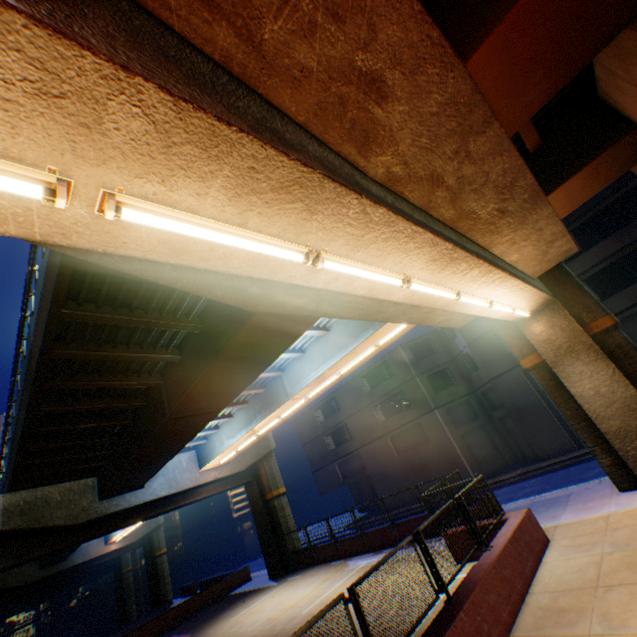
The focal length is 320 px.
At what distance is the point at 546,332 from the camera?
37.9 ft

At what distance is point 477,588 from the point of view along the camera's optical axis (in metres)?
6.52

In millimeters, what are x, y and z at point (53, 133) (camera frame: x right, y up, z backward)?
(-1640, 1142, -1970)

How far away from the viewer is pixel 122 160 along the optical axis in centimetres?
225

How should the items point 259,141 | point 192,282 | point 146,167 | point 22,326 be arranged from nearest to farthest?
point 146,167 → point 259,141 → point 192,282 → point 22,326

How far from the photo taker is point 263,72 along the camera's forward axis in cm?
305

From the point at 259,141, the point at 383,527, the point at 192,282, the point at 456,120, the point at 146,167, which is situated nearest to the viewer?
the point at 146,167

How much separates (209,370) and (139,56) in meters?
7.85

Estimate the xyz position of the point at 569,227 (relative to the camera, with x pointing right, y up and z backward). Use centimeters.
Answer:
(1603, 581, -2031)

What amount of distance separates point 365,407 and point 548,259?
23.5 m

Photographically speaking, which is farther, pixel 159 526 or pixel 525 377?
pixel 159 526

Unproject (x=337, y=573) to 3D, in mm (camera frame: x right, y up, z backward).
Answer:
(956, -12575, -15688)

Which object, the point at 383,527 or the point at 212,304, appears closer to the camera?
the point at 212,304

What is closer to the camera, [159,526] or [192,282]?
[192,282]

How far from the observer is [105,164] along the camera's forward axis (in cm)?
222

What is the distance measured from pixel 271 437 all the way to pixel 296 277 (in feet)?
76.2

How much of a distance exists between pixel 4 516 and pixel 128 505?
4.96 meters

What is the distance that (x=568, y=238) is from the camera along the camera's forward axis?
28.8 ft

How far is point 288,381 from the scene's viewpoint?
14820 millimetres

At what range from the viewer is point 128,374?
10.5 metres

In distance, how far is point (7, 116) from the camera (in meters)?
1.82

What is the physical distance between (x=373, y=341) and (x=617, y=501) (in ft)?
29.1

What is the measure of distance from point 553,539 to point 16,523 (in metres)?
21.2
